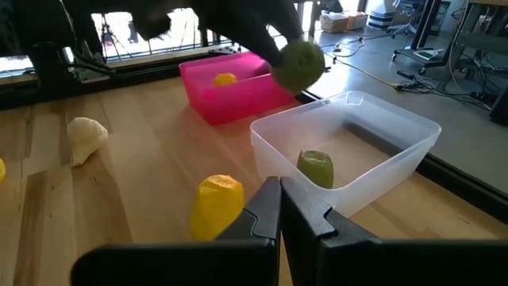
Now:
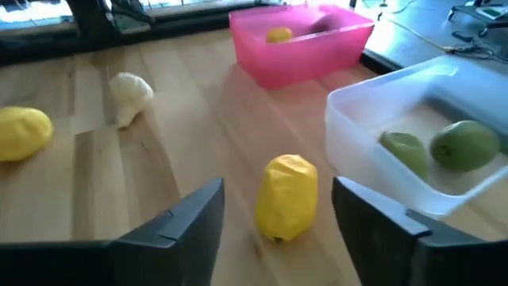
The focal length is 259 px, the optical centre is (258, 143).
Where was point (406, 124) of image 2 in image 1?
[328, 145]
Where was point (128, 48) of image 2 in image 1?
[88, 96]
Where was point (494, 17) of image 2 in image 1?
[428, 58]
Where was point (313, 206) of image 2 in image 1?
[237, 215]
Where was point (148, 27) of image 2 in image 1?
[108, 77]
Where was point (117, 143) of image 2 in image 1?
[70, 180]
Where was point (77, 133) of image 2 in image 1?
[30, 174]
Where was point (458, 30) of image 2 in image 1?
[401, 69]
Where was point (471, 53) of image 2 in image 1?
[414, 88]
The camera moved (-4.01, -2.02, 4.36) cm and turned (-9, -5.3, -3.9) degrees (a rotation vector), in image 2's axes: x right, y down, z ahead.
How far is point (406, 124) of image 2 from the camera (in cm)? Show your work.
Same point in image 1: (328, 145)
Lens distortion: small
With the camera's turn undone = (328, 145) rotated by (9, 5.3, 3.9) degrees = (356, 109)
Parallax in x = 356 - 406 = -50 px
Pixels from centre = 356 - 258 = 98 px
Depth = (focal length * move right - pixels from centre * move ahead) / parallax = (259 * (-4.01) - 98 * 4.36) / (-50) = (-1038.59 - 427.28) / (-50) = -1465.87 / (-50) = 29.3 cm
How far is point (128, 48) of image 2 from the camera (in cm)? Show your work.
Same point in image 1: (88, 96)
Lens distortion: small
With the camera's turn undone = (88, 96) rotated by (9, 5.3, 3.9) degrees = (119, 45)
Parallax in x = 119 - 128 = -9 px, too small to triangulate
Estimated depth ~ 44.4 cm
